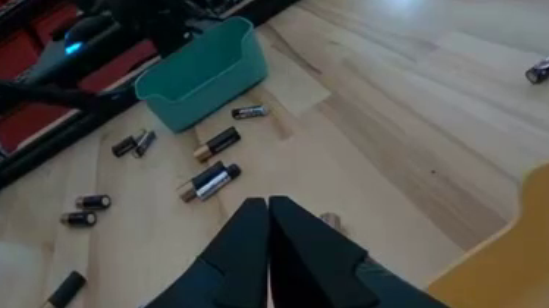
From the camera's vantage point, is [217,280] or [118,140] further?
[118,140]

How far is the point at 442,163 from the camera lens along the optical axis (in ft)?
1.039

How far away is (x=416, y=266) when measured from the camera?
26.6 cm

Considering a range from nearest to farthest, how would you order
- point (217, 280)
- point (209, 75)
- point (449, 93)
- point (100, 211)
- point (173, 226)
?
point (217, 280) → point (449, 93) → point (173, 226) → point (100, 211) → point (209, 75)

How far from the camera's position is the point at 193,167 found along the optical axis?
467 mm

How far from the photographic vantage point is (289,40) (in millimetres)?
610

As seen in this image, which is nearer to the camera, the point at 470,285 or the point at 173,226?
the point at 470,285

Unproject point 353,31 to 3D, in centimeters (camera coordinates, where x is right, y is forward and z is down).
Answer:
(8.6, 53.9, -13.7)

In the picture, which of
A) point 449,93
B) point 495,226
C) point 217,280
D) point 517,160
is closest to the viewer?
point 217,280

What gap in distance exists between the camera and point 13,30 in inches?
93.30

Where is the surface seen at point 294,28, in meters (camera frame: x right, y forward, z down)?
(0.025, 0.638, -0.168)

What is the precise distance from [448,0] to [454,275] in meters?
0.360

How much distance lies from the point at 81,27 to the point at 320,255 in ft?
3.332

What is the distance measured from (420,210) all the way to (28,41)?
8.628ft

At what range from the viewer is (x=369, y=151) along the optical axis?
36.0 cm

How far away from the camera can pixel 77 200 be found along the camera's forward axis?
0.506 m

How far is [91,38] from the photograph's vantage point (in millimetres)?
972

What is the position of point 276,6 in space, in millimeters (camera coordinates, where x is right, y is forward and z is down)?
(2, 716, -223)

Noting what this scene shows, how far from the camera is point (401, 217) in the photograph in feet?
0.973

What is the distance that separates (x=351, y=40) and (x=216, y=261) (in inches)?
18.90

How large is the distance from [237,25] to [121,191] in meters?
0.250

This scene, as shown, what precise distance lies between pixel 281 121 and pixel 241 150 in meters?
0.047

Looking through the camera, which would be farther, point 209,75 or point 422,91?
point 209,75
